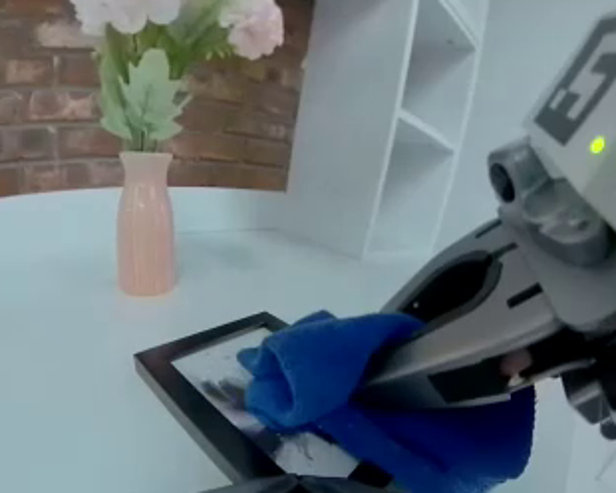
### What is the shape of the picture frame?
The picture frame is rectangular.

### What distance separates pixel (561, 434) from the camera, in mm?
The scene depth at pixel (561, 434) is 161 millimetres.

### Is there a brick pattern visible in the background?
Yes, there is.

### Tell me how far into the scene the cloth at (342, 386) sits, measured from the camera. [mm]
The camera is separated from the cloth at (342, 386) by 110 millimetres.

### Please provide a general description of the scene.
A robotic gripper holds a blue cloth against a dark-framed picture lying on a white surface. A pink vase of flowers stands behind it, with a brick-patterned wall and a white shelving unit in the background.

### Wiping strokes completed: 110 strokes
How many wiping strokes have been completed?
110 strokes

